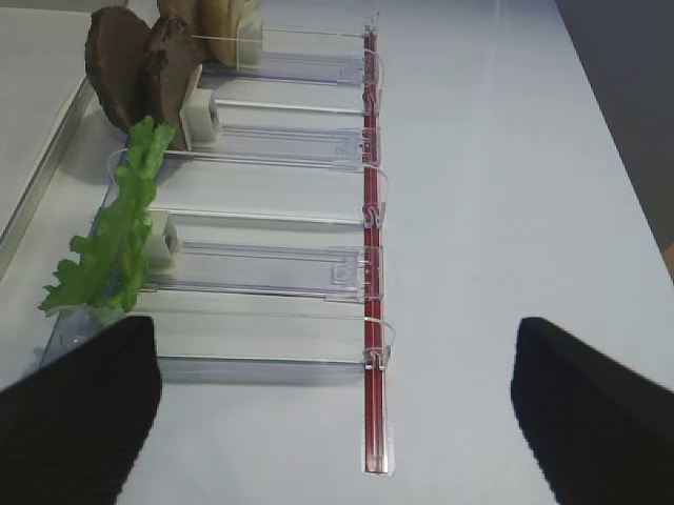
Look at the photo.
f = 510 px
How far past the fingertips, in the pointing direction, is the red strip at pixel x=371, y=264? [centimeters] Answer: 20.3 cm.
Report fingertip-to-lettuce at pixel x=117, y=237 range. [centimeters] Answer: 15.5 cm.
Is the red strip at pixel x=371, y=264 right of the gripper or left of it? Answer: Right.
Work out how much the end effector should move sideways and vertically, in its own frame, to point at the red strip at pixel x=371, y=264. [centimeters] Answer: 2.2 cm right; 7.3 cm down.
